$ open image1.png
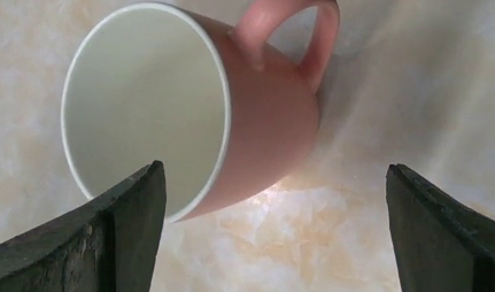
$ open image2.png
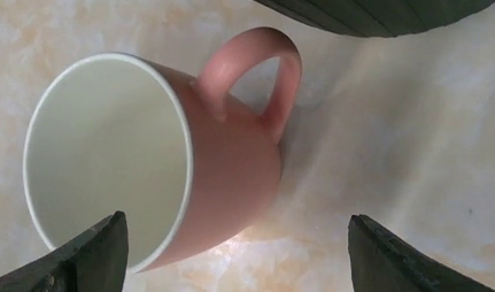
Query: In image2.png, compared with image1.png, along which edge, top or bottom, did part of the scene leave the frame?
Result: bottom
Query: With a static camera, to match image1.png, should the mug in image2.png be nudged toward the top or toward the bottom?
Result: toward the top
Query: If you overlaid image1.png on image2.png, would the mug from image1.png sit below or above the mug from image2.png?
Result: above
